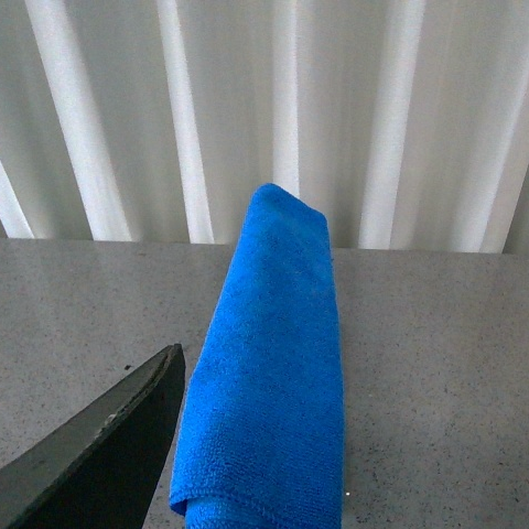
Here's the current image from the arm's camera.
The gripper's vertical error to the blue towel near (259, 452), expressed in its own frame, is five inches down.
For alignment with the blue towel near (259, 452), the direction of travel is left.
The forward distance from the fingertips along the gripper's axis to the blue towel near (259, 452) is three inches.
